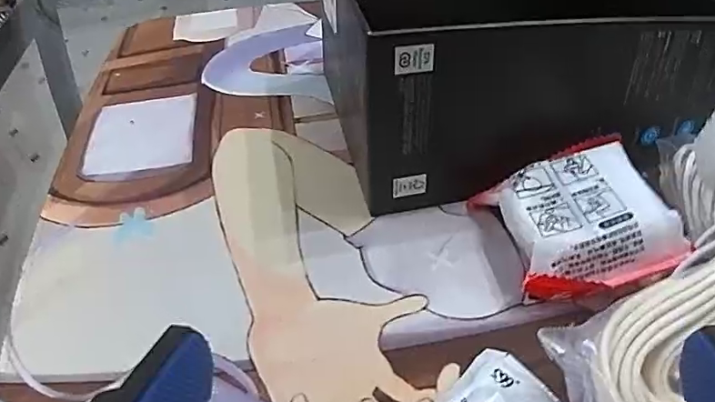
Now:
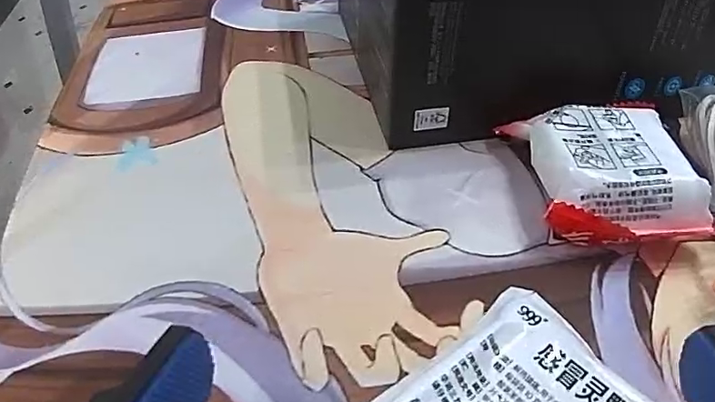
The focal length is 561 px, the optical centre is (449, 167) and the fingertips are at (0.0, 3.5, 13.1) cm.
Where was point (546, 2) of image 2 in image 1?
[510, 68]
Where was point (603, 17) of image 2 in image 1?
[570, 77]
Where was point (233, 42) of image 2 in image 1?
[223, 108]
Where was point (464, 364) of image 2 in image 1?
out of view
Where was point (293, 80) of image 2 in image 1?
[280, 147]
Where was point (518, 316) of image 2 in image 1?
[491, 379]
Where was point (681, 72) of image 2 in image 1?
[658, 121]
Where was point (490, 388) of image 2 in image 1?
out of view
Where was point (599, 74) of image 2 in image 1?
[575, 130]
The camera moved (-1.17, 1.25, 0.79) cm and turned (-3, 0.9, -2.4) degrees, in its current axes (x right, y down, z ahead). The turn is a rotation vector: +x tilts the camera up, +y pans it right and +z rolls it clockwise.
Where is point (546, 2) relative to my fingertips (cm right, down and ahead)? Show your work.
Match in image 1: (510, 68)
Lens distortion: too large to triangulate
Estimated depth ≈ 18.1 cm
Right of the camera ≈ 3.3 cm
Down from the camera ≈ -5.6 cm
From the fingertips = (right, down, depth) − fingertips = (3.3, -5.6, 18.1) − (0.0, 3.5, 13.1) = (3.3, -9.1, 5.0) cm
Between the fingers? no
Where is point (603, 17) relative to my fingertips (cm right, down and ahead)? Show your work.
Match in image 1: (570, 77)
Lens distortion: too large to triangulate
Estimated depth ≈ 19.3 cm
Right of the camera ≈ 5.6 cm
Down from the camera ≈ -5.5 cm
From the fingertips = (right, down, depth) − fingertips = (5.6, -5.5, 19.3) − (0.0, 3.5, 13.1) = (5.6, -9.0, 6.2) cm
Between the fingers? no
